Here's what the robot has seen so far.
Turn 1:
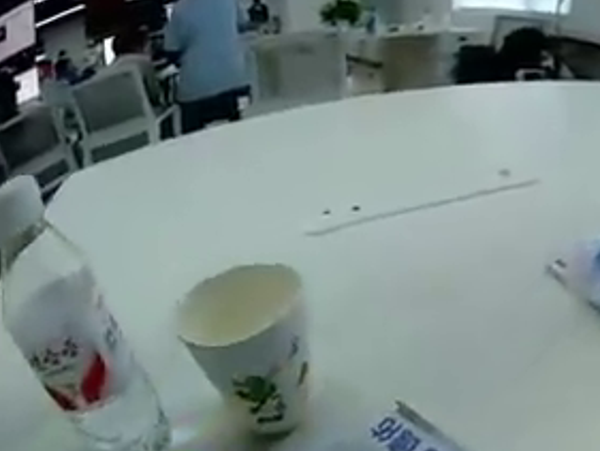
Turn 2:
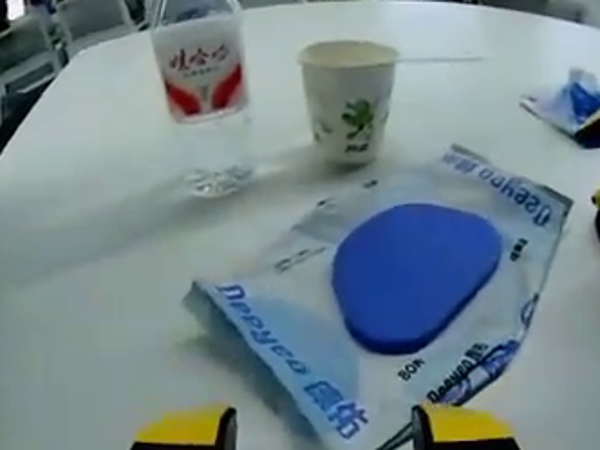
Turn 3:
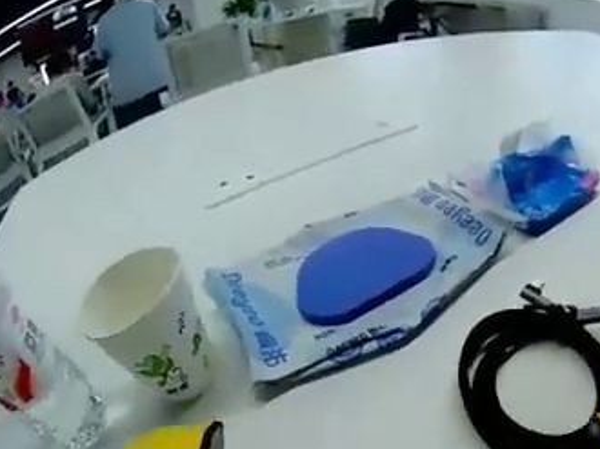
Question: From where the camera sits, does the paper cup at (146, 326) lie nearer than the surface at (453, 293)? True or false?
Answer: True.

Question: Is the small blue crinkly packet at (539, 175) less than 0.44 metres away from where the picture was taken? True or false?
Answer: True.

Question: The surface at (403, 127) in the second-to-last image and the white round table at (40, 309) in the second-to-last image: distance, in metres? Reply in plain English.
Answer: Close to 0.320 metres.

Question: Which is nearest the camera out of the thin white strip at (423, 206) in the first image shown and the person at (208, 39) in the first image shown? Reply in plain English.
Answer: I'd say the thin white strip.

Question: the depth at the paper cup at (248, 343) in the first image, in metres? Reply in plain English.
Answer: Roughly 0.212 metres.

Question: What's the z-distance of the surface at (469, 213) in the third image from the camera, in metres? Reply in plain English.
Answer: About 0.287 metres from the camera.

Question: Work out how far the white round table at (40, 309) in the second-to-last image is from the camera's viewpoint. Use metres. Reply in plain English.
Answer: Close to 0.193 metres.

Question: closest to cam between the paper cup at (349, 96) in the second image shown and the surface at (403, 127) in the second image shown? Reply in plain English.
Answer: The nearer one is the paper cup at (349, 96) in the second image shown.

